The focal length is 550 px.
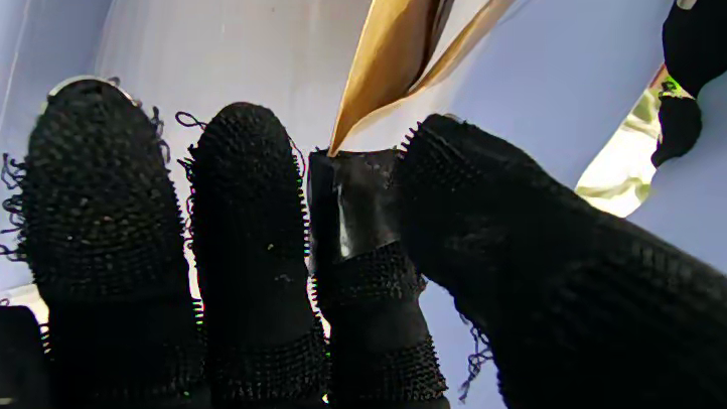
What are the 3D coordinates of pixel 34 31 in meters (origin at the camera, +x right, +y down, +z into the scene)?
(-0.087, -0.046, 0.136)

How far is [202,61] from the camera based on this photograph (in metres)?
0.188

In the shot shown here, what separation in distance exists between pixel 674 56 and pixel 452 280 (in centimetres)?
11.5

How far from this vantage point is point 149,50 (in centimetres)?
16.8

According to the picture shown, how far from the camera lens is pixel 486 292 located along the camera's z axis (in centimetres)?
7.9

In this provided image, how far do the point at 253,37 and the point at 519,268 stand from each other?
15.6 centimetres

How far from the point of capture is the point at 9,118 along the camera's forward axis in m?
0.142

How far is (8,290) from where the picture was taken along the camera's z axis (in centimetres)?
17.1

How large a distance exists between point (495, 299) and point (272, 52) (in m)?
0.163

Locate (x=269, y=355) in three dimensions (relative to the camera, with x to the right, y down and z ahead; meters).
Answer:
(-0.017, 0.027, 0.097)

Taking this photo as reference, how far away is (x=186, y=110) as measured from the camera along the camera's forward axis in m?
0.193

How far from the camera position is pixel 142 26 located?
16.2 cm

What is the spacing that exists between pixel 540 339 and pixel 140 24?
0.146 m

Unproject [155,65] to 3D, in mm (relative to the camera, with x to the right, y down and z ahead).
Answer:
(-68, -45, 173)

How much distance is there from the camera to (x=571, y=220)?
76 mm

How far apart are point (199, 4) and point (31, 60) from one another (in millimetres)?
58

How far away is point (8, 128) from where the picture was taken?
144 mm
